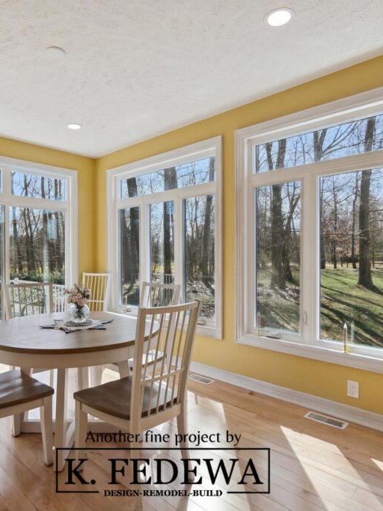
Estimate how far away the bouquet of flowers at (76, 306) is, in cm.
257.6
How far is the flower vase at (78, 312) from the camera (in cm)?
261.1
